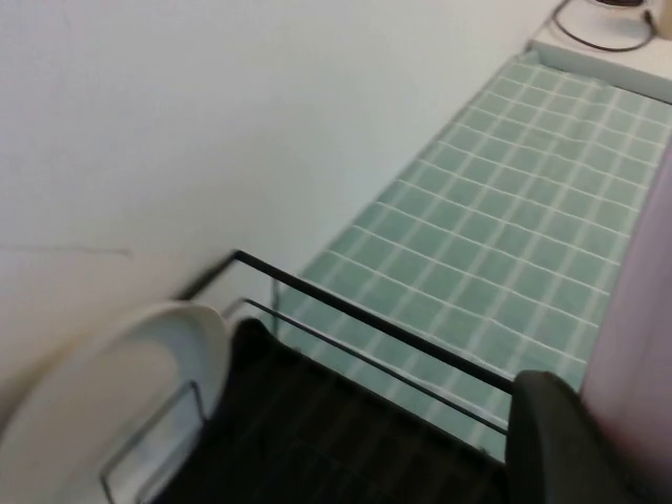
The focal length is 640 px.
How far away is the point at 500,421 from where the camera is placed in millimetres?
555

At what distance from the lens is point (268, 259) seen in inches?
23.41

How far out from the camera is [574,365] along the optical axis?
61.0cm

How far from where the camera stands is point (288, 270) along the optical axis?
0.640 m

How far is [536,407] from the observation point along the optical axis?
9.8 centimetres

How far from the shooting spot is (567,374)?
1.972 feet

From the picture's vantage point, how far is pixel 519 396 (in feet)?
0.357
